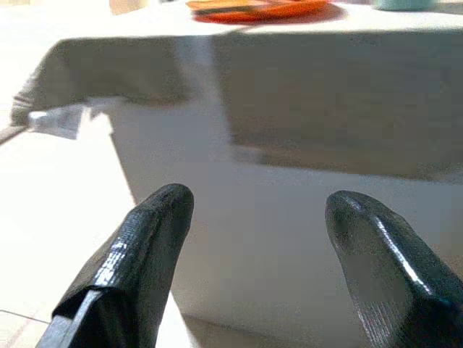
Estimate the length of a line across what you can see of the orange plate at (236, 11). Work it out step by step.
Real size ≈ 16.4 cm
Edges: (192, 11), (312, 11)
Size in the image = 312 - 192 = 120 px
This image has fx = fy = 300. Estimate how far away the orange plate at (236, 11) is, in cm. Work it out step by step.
Distance from the camera = focal length · real size / size in the image = 300 · 16.4 / 120 = 41.0 cm
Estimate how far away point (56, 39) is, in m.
0.416
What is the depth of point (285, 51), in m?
0.340
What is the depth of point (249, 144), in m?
0.433
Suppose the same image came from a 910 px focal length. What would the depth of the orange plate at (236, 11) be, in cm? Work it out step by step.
Distance from the camera = focal length · real size / size in the image = 910 · 16.4 / 120 = 124.4 cm
